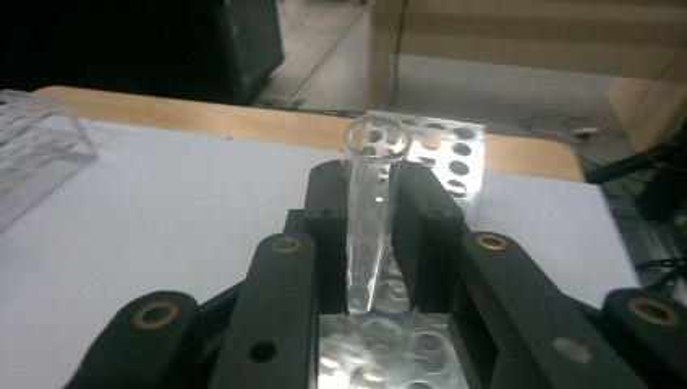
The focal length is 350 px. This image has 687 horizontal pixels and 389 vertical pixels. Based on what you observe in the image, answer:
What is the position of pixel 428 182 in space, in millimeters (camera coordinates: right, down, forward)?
(23, -3, 93)

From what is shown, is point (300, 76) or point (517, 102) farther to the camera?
point (300, 76)

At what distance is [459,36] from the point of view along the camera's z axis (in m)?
1.307

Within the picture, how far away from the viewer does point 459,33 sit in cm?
129.8

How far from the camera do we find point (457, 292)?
7.9cm

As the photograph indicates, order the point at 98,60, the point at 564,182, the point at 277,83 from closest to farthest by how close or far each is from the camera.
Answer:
the point at 564,182
the point at 98,60
the point at 277,83

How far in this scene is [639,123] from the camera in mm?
1417

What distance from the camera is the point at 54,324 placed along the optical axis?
0.254m

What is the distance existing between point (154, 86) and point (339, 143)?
1.314 metres

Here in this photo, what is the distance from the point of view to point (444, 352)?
16.0cm

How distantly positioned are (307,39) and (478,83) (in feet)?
4.052

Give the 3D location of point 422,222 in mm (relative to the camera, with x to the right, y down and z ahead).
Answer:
(17, 6, 78)

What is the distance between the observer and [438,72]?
2061mm

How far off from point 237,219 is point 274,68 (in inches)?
71.08

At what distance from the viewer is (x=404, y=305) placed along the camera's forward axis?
17.8 cm

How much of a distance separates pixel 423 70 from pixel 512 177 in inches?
74.17

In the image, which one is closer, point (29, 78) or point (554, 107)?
point (29, 78)
